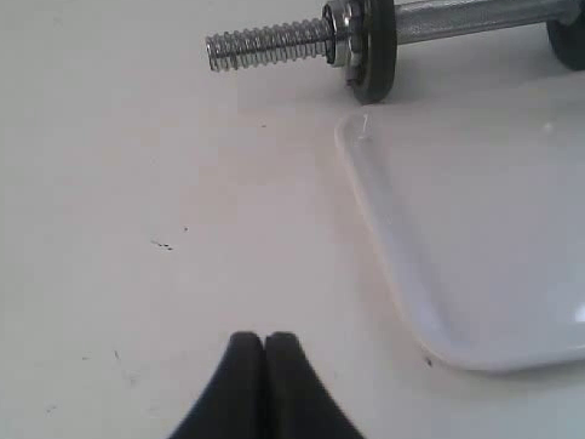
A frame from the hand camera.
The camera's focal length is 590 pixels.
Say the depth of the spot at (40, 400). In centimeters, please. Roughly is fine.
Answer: It's 28 centimeters away.
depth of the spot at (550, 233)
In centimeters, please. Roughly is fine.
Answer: It's 33 centimeters away.
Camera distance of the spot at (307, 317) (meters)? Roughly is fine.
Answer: That's 0.30 meters.
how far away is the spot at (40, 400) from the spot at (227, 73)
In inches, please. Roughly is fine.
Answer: Around 11 inches, point to point.
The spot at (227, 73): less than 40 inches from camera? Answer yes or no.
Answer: yes
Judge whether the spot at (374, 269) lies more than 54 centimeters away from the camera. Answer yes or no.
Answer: no
